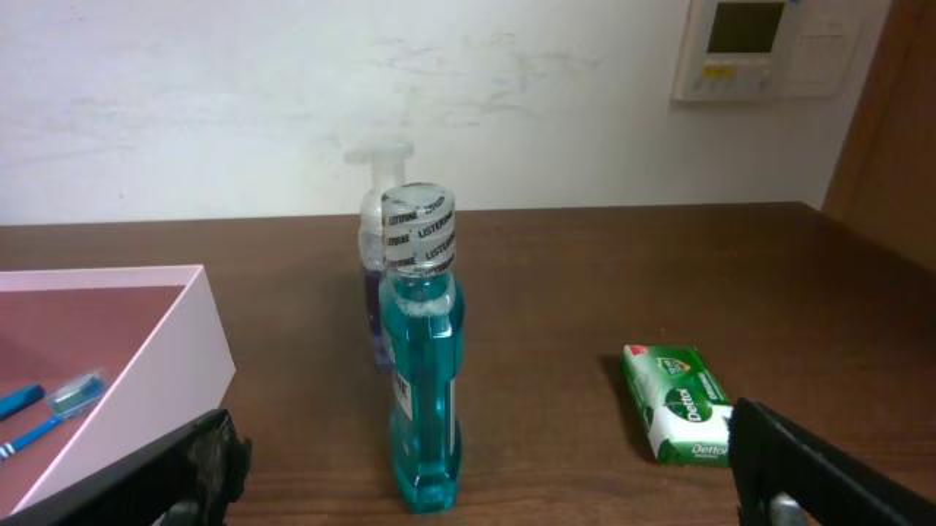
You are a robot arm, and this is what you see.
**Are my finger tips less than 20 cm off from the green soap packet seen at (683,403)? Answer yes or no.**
no

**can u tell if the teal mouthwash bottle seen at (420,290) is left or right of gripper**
left

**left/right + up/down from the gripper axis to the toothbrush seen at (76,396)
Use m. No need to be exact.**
left 0.26 / down 0.14

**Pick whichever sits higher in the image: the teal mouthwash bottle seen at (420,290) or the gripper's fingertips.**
the teal mouthwash bottle seen at (420,290)

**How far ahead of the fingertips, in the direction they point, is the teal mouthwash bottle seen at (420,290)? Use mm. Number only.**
108

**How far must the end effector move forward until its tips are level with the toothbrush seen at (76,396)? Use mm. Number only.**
175

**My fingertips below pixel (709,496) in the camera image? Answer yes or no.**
no

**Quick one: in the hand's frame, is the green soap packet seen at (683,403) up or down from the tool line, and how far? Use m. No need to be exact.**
down 0.13

